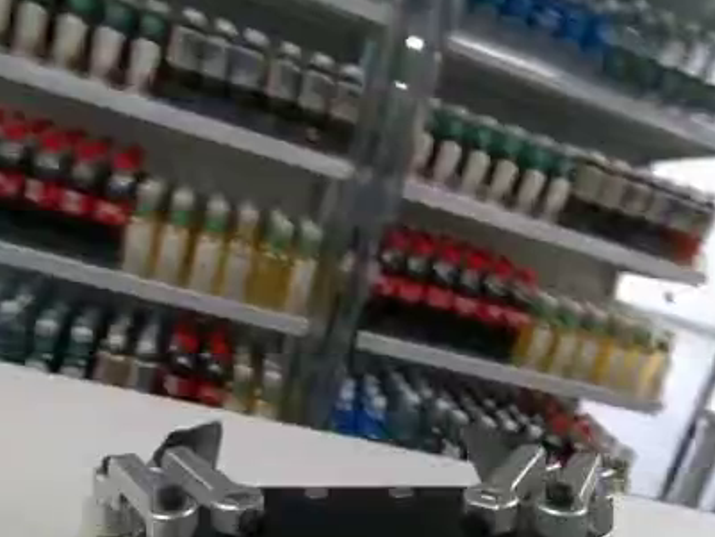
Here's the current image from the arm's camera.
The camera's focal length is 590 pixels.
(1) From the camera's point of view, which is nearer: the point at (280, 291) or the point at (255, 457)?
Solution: the point at (255, 457)
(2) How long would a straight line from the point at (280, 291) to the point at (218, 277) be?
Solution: 0.14 m
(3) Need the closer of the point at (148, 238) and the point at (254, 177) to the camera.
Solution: the point at (148, 238)
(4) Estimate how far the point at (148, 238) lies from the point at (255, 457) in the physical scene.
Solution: 0.81 m
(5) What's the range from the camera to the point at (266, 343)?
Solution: 1.49 m
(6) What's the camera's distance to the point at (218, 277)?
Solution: 1.27 m
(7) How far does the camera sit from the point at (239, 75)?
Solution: 1.24 m
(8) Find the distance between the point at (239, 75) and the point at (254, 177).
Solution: 0.34 m
